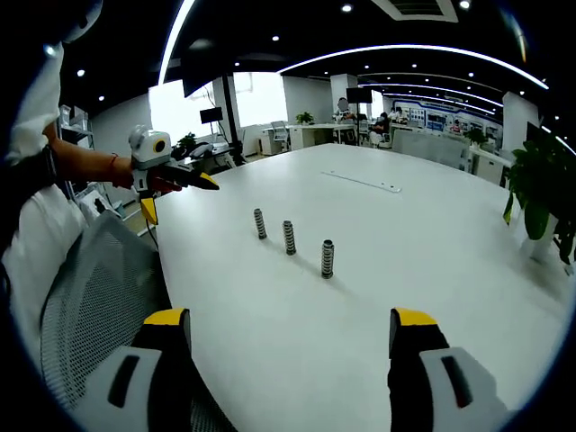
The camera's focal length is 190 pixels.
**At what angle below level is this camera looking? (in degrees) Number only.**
29

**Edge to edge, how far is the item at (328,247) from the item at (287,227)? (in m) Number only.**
0.063

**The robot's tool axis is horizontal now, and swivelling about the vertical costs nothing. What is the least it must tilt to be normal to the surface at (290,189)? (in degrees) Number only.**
90

